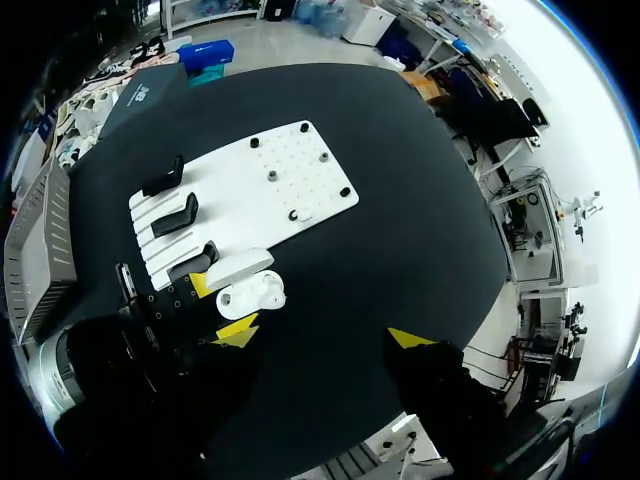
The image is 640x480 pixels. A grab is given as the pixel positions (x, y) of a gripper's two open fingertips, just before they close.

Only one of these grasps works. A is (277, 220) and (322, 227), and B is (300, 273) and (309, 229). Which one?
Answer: A

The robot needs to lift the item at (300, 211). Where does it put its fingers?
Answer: [[288, 239], [314, 206]]

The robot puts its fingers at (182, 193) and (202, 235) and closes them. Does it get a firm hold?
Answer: Yes

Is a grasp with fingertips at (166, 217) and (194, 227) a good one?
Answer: No

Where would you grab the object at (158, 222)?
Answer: [[174, 207], [185, 237]]

